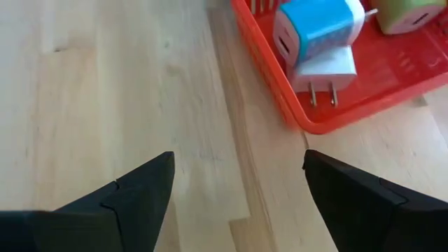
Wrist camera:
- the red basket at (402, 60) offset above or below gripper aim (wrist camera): Up by 43 mm.
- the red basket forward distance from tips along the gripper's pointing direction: 71 mm.
